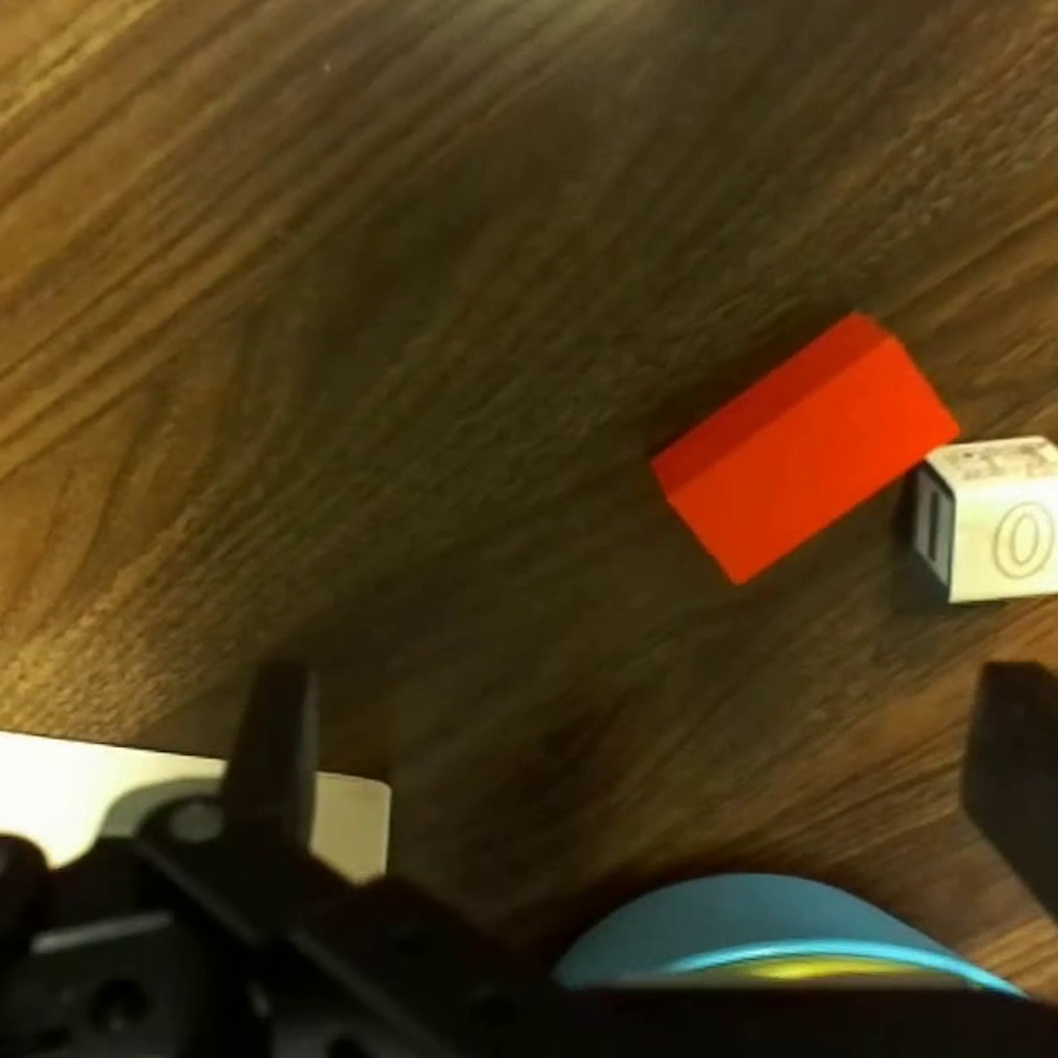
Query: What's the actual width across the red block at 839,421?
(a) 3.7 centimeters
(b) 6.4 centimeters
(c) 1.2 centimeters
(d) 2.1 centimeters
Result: a
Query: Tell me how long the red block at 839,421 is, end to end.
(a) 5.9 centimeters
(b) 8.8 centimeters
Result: a
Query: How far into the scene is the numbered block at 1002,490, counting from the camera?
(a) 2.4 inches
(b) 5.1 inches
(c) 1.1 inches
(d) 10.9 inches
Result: d
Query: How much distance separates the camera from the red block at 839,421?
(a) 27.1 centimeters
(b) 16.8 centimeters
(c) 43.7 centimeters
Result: a
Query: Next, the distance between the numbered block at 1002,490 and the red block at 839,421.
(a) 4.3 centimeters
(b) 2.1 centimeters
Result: a
